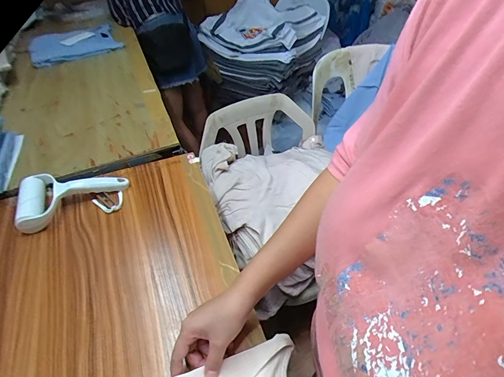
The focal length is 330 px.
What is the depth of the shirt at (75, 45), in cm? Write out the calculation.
Opposite edges: (29, 54), (111, 35)
Physical size ≈ 27.3 cm
Size in pixels = √((111 - 29)² + (54 - 35)²) = 84 px
Distance from the camera = focal length · physical size / size in pixels = 330 · 27.3 / 84 = 107.2 cm
